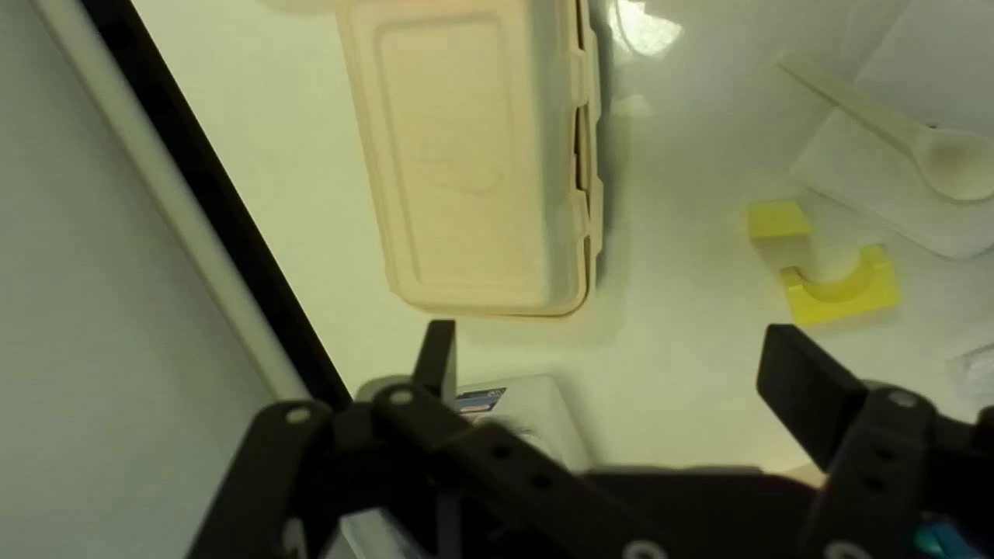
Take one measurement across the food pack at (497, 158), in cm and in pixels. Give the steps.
Actual size ≈ 14.5 cm
Opposite edges: (365, 158), (598, 158)
Size in pixels = 598 − 365 = 233 px
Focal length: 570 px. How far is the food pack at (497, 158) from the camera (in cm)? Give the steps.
Distance = focal length × actual size / size in pixels = 570 × 14.5 / 233 = 35.5 cm
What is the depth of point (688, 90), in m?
0.362
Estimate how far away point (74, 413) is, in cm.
40.7
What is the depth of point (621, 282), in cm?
42.9
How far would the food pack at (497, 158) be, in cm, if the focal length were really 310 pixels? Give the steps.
Distance = focal length × actual size / size in pixels = 310 × 14.5 / 233 = 19.3 cm
